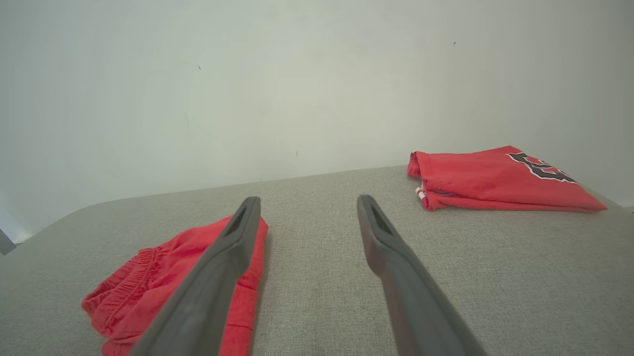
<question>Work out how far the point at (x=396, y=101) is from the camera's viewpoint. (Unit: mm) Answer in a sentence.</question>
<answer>It's about 572 mm away.</answer>
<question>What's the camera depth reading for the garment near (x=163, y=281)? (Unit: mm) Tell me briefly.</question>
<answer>Approximately 235 mm.</answer>
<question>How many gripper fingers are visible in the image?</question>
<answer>There are two gripper fingers visible.</answer>
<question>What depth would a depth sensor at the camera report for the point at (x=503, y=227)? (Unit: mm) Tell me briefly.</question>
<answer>About 281 mm from the camera.</answer>
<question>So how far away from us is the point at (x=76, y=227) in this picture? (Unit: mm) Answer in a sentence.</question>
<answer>It's about 463 mm away.</answer>
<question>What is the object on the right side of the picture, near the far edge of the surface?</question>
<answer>It is a folded red garment with a black and white design on it.</answer>
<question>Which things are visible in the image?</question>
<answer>Two red garments, a grey surface, a pale wall and two gripper fingers.</answer>
